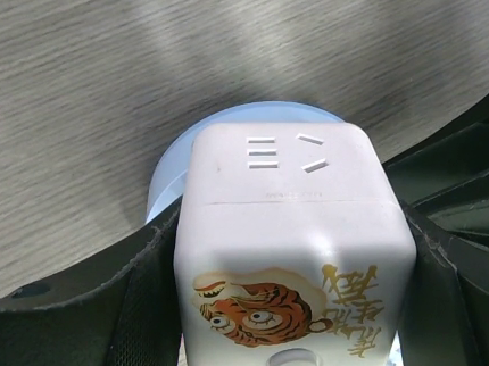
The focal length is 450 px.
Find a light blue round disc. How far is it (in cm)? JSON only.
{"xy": [175, 175], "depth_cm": 16.8}
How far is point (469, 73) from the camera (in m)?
0.247
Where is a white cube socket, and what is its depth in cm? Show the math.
Pixel: (289, 252)
Edge pixels: (174, 261), (413, 239)
Span in the image = √((413 − 174)² + (261 − 239)²) = 240 px
Real span ≈ 5.4 cm
Depth = focal length × real span / span in the image = 450 × 5.4 / 240 = 10.1 cm
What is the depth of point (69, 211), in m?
0.178
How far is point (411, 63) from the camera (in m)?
0.228
